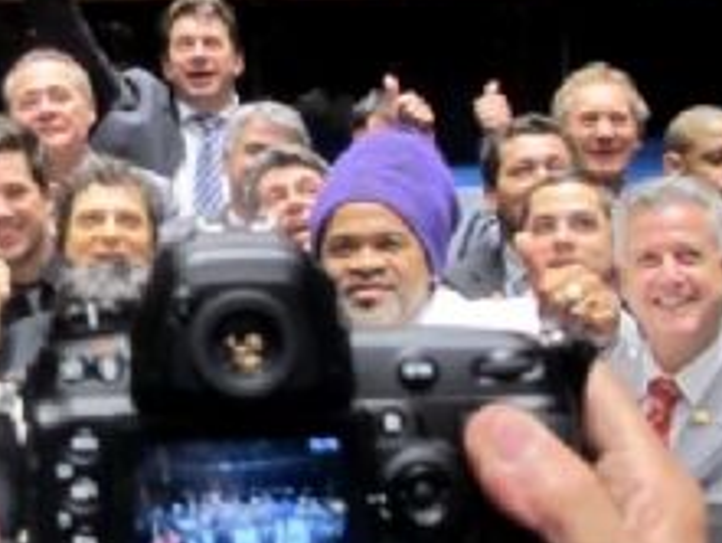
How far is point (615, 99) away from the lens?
6.09 metres

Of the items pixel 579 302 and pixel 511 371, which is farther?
pixel 579 302

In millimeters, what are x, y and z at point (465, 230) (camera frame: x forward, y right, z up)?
(5744, 174, 68)

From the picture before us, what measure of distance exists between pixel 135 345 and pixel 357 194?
86.0 inches

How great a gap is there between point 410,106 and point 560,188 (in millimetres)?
1558

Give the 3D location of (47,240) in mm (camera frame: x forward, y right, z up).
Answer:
(5268, -482, 47)

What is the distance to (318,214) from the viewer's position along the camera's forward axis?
4.17 m

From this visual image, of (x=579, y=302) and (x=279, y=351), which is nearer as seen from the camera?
(x=279, y=351)

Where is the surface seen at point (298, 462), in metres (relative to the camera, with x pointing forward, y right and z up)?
(1.93, -0.03, -0.11)

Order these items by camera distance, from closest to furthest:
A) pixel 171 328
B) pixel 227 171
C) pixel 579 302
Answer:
pixel 171 328
pixel 579 302
pixel 227 171

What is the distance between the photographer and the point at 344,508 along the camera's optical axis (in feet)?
6.34

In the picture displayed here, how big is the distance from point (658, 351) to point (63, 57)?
228 centimetres

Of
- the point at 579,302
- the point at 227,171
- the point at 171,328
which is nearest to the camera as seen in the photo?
the point at 171,328

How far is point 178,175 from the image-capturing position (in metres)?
6.65

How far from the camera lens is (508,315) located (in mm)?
3907

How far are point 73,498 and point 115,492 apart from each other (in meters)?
0.02

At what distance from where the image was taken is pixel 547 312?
4142 mm

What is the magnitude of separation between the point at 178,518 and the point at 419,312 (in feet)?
7.02

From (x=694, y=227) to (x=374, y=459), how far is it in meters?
2.36

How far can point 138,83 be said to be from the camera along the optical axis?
6835 millimetres

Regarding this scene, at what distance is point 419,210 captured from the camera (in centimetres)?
415

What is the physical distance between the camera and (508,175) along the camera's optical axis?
557cm
